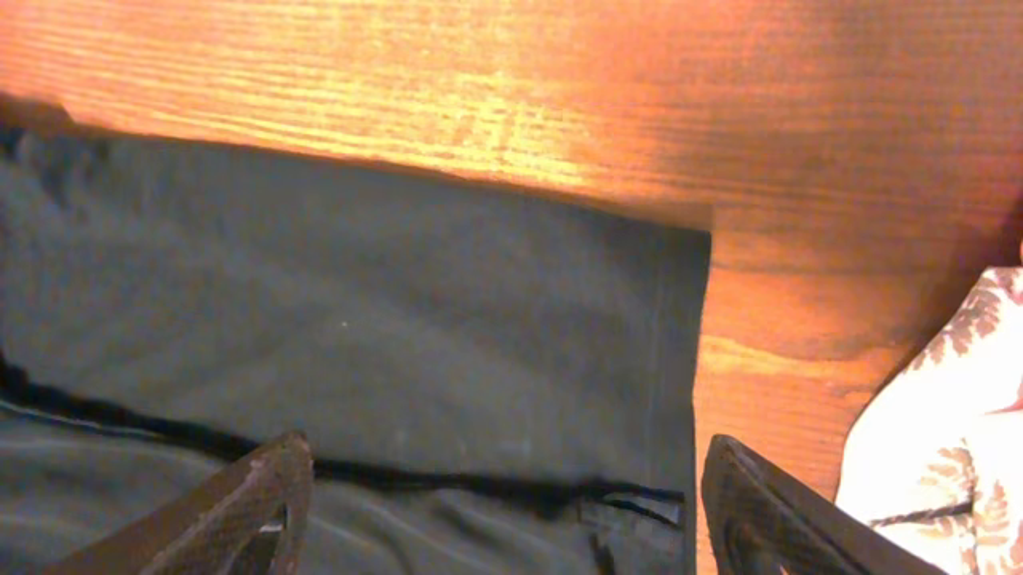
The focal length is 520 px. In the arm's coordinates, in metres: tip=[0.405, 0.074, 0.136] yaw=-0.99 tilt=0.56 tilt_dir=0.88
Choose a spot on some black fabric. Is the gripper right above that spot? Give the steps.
Black fabric: pixel (258, 294)
Where the gripper would land: (566, 393)
Gap right in the image: about -0.162 m
Gap up in the image: about 0.048 m
Image right, in the arm's axes = (cos(yaw), sin(yaw)) = (cos(-0.99), sin(-0.99)) = (0.549, -0.836)
Image up, in the arm's axes = (-sin(yaw), cos(yaw)) = (0.836, 0.549)
Move = gap right * image right + gap up * image up = -0.162 * (0.549, -0.836) + 0.048 * (0.836, 0.549) = (-0.049, 0.162) m
Goal = tip + move = (0.405, 0.074) + (-0.049, 0.162) = (0.356, 0.236) m
Length of the move = sqrt((-0.049)^2 + 0.162^2) = 0.169 m
Lined up (within 0.02 m)? 0.169 >= 0.02, so no
